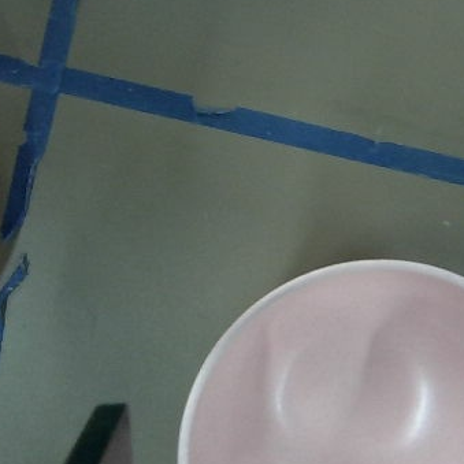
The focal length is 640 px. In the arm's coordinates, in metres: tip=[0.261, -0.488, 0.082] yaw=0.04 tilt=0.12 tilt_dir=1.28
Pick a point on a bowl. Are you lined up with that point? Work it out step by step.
Bowl: at (349, 398)
Going straight down, the gripper lands at: (290, 343)
Gap right in the picture ≈ 0.023 m
Gap up in the picture ≈ -0.023 m
Picture right, in the arm's axes = (cos(yaw), sin(yaw)) = (cos(0.04), sin(0.04)) = (0.999, 0.040)
Picture up, in the arm's axes = (-sin(yaw), cos(yaw)) = (-0.040, 0.999)
Move = gap right · picture right + gap up · picture up = 0.023 · (0.999, 0.040) + (-0.023) · (-0.040, 0.999) = (0.024, -0.022) m
Target = tip + move = (0.261, -0.488) + (0.024, -0.022) = (0.285, -0.510) m
Distance to move = √(0.024² + (-0.022)²) = 0.033 m
Lined up (within 0.02 m)? 0.033 ≥ 0.02, so no
